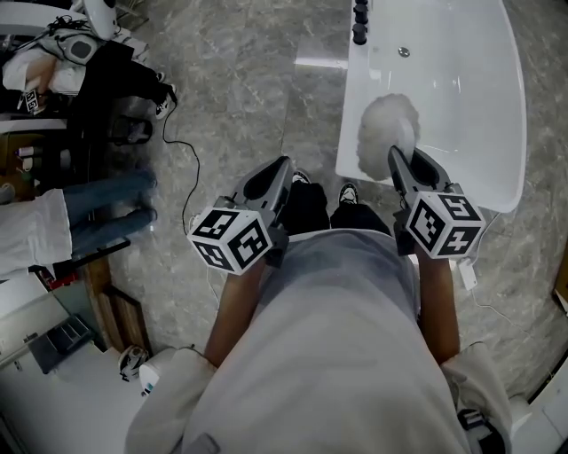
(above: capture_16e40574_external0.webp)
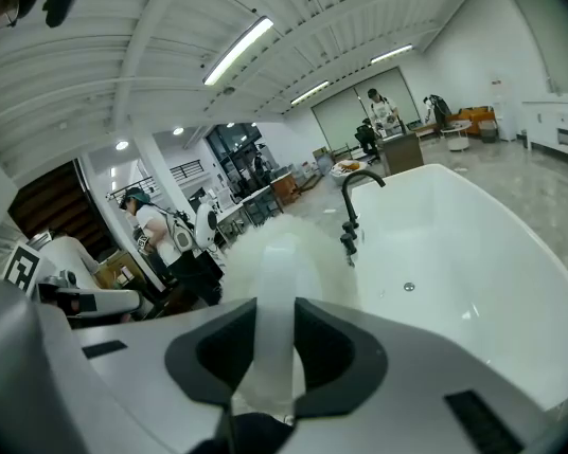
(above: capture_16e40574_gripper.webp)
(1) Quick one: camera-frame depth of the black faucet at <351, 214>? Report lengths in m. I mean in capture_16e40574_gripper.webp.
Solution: 0.8 metres
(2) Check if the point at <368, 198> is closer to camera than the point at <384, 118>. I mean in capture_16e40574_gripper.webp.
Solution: yes
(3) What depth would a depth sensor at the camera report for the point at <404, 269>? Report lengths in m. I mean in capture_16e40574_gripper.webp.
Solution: 0.9 metres
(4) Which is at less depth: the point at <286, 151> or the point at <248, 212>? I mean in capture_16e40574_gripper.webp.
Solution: the point at <248, 212>
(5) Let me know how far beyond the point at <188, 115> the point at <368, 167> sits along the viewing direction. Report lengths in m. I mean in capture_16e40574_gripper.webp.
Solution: 0.9 metres
